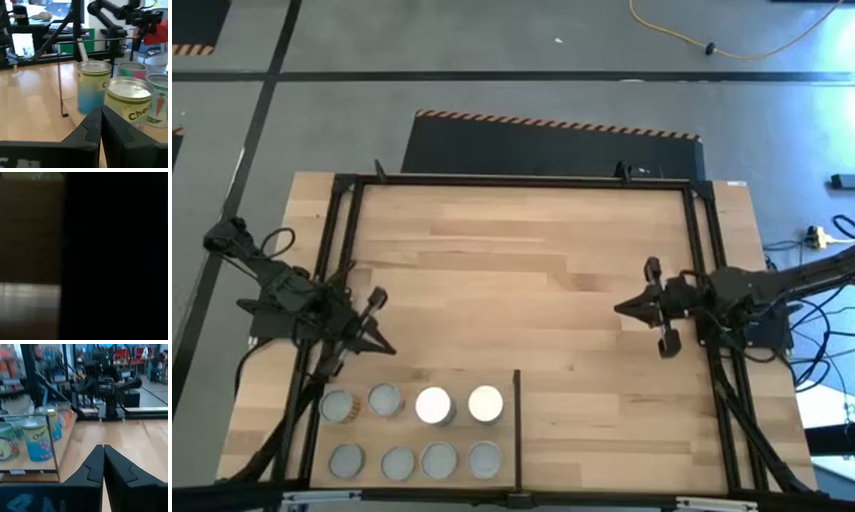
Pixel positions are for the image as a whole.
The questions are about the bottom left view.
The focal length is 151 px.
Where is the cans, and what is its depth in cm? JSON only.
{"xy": [39, 439], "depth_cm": 35.6}
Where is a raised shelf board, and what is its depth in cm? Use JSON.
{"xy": [16, 464], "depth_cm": 37.8}
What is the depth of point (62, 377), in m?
2.305
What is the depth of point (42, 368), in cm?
200.3
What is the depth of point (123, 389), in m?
0.744
